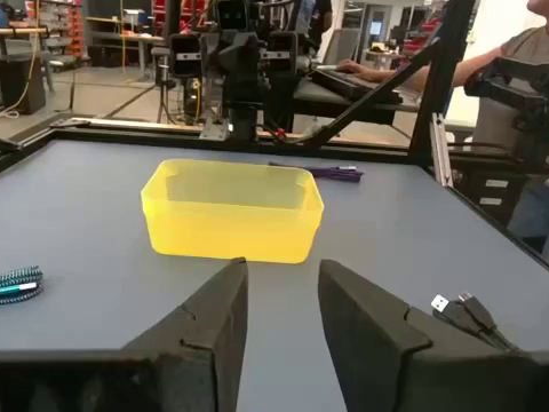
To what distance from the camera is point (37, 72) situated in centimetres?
337.8

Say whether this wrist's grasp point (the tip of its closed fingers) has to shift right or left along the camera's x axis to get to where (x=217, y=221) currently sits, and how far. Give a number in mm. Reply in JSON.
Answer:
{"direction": "left", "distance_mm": 63}

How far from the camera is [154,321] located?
0.319m

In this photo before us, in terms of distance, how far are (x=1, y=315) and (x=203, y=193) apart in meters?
0.259

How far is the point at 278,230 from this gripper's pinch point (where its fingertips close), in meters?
0.284

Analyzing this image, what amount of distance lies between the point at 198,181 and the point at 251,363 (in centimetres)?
26.3

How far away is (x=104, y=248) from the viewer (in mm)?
408

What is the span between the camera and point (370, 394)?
7.3 centimetres

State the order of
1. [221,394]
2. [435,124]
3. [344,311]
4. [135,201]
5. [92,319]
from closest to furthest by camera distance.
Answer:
[221,394], [344,311], [92,319], [135,201], [435,124]

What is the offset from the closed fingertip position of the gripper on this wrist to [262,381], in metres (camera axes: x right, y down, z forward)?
(-0.013, 0.112, 0.166)

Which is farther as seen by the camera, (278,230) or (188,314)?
(278,230)

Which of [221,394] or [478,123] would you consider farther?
[478,123]

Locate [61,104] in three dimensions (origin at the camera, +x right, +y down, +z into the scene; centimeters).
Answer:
(-201.8, -95.7, 336.5)

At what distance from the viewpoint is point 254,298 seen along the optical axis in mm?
361

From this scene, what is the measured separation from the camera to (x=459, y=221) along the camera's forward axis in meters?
0.569

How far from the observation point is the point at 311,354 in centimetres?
30.6

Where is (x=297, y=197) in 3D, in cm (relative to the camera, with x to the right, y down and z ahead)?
(2.9, -1.1, 48.6)

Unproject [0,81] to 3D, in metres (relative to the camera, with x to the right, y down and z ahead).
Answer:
(-2.530, -1.147, 3.240)

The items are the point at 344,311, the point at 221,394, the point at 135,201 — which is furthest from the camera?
the point at 135,201

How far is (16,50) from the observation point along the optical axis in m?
3.444

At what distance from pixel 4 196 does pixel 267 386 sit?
17.62 inches

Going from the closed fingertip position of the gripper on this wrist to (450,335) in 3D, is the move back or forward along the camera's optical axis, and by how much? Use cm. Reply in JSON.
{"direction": "back", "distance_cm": 4.5}

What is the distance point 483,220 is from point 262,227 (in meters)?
0.381

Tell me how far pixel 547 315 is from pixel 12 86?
163.21 inches

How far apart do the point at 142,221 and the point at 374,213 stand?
1.084ft

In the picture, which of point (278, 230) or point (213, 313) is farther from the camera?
point (278, 230)

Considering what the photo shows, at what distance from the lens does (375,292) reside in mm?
83
